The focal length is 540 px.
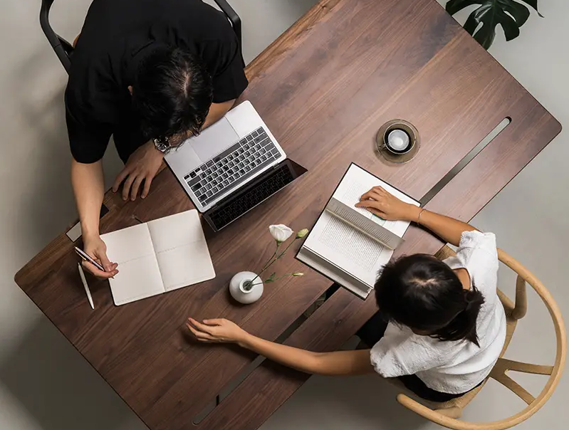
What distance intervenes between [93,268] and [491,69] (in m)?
1.20

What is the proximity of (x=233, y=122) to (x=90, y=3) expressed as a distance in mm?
1179

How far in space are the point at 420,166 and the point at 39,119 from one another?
1585 mm

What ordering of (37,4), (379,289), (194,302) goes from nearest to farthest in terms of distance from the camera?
(379,289) → (194,302) → (37,4)

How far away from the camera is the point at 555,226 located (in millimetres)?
2250

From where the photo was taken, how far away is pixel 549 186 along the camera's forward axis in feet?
7.44

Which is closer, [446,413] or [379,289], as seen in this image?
[379,289]

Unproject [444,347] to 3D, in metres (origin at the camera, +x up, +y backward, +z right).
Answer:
(-0.32, -1.30, 0.39)

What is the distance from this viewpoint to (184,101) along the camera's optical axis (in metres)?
1.15

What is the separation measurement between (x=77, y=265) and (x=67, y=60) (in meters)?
0.58

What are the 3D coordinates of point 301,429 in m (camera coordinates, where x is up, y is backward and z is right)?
(-0.86, -2.16, 0.07)

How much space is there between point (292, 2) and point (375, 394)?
1.68 metres

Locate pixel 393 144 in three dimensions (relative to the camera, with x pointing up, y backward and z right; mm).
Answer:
(193, -1488, 299)

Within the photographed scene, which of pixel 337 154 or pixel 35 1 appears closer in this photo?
pixel 337 154

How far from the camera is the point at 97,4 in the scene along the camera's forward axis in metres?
1.33

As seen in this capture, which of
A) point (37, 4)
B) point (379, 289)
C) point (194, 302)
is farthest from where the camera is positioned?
point (37, 4)

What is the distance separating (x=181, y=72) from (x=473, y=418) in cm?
179

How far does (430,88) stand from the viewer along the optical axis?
1.52 meters

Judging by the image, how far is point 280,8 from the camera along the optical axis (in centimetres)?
233

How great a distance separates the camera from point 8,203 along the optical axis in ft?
7.20

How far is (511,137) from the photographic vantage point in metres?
1.51

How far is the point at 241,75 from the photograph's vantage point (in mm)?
1428
